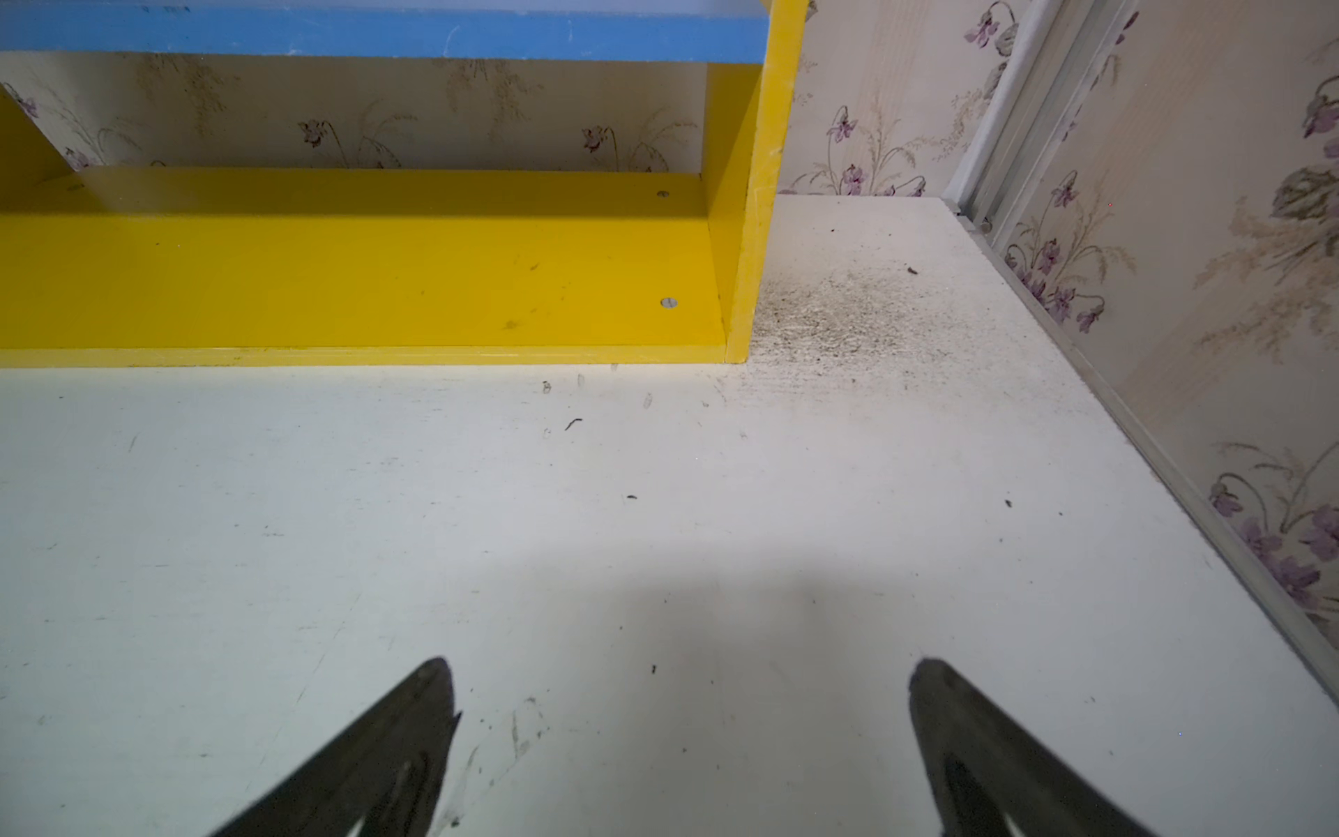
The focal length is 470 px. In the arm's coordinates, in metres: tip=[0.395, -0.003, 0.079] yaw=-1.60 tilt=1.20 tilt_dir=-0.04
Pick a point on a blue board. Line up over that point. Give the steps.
Blue board: pixel (565, 30)
Spot straight below the gripper: (668, 750)
Gap right in the picture: about -0.037 m
Gap up in the picture: about 0.165 m
Picture right, in the arm's axes = (cos(yaw), sin(yaw)) = (cos(-1.60), sin(-1.60)) = (-0.029, -1.000)
Picture up, in the arm's axes = (-sin(yaw), cos(yaw)) = (1.000, -0.029)
Move = gap right * picture right + gap up * picture up = -0.037 * (-0.029, -1.000) + 0.165 * (1.000, -0.029) = (0.166, 0.032) m
Target = tip + move = (0.395, -0.003) + (0.166, 0.032) = (0.561, 0.029) m
Distance to move = sqrt(0.166^2 + 0.032^2) = 0.169 m
Lined up already (within 0.02 m)? 0.169 >= 0.02, so no
